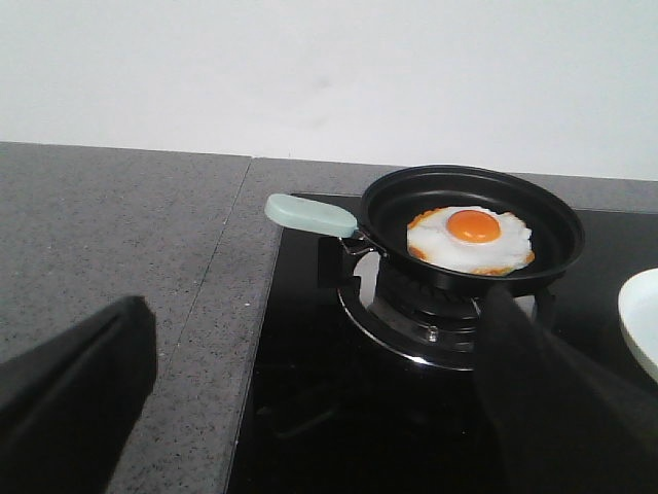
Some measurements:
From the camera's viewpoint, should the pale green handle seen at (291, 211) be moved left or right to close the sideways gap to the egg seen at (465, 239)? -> Right.
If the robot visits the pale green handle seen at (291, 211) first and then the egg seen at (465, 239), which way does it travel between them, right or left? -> Right.
